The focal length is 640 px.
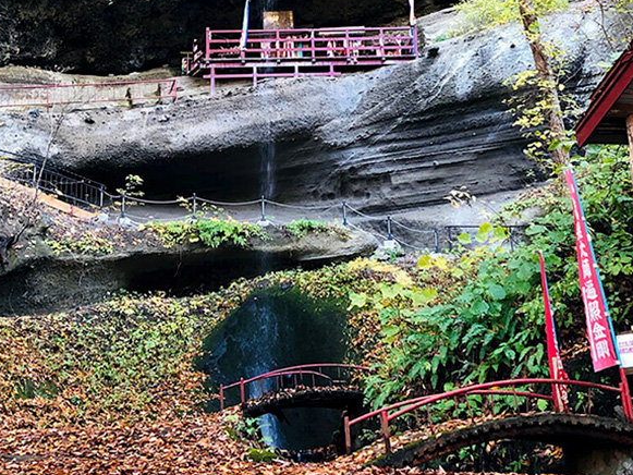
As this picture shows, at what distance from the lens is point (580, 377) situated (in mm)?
9086

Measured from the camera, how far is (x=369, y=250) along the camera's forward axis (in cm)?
2076

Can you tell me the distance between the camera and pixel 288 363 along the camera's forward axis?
16970 mm

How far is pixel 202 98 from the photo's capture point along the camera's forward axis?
77.9 ft

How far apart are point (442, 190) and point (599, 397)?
1460cm

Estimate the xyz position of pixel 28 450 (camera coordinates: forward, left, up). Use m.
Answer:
(10.32, 4.55, -3.37)

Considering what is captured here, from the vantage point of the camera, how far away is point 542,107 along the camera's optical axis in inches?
506

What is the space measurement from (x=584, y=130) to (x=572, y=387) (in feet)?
12.5

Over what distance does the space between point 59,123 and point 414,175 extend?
11.9m

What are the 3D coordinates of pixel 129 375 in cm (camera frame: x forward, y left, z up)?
(1650, 476, -350)

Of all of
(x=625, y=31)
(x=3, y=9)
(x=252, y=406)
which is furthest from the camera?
(x=3, y=9)

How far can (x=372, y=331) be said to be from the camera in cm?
1639

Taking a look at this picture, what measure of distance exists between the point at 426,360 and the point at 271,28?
68.6 ft

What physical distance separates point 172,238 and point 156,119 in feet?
19.0

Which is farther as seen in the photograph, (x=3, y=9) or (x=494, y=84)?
(x=3, y=9)

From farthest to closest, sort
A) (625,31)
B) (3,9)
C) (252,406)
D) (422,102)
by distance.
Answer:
(3,9)
(422,102)
(625,31)
(252,406)

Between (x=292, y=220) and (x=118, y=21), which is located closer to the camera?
(x=292, y=220)

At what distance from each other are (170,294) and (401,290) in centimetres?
1143

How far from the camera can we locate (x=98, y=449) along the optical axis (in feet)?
35.2

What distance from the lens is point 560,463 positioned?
8.84 m

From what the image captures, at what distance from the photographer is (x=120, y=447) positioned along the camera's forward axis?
11.0 metres

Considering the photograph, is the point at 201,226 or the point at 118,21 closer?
the point at 201,226

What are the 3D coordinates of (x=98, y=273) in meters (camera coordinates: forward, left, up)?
(19.35, 6.47, -1.09)
